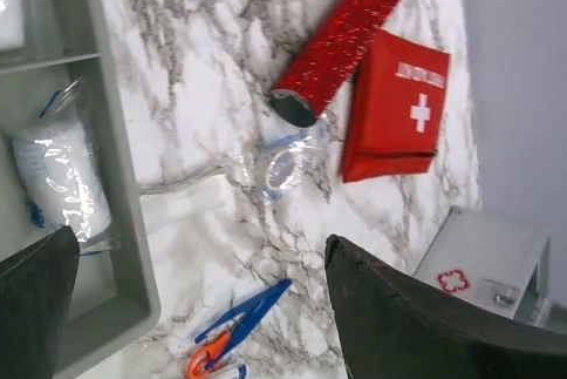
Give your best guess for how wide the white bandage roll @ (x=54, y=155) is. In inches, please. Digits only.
1.2
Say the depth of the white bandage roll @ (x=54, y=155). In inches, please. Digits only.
7.9
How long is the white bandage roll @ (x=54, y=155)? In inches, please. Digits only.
2.3
